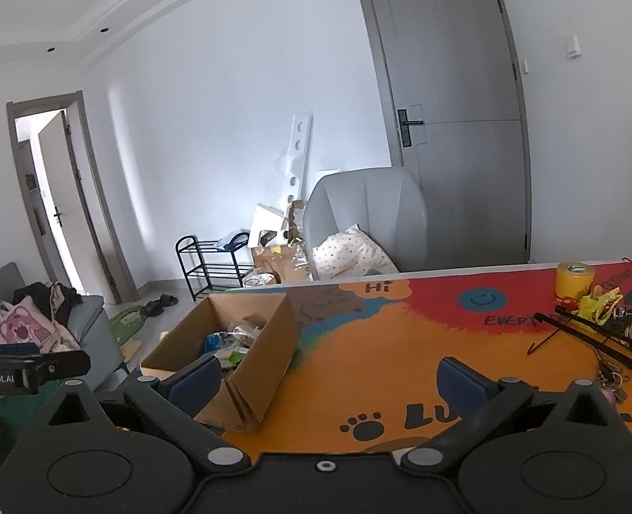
How far apart are the tape roll at pixel (573, 279) and the surface at (332, 49) in real space, point to point? Answer: ~1.9 meters
Determine whether the tape roll at pixel (573, 279) is positioned farther from the camera than the black rack at pixel (599, 340). Answer: Yes
Compute the depth of the surface at (332, 49) in camera coordinates. Answer: ~1.8 meters
How far back from the lens is the surface at (276, 258)? Answer: ~2.1 meters
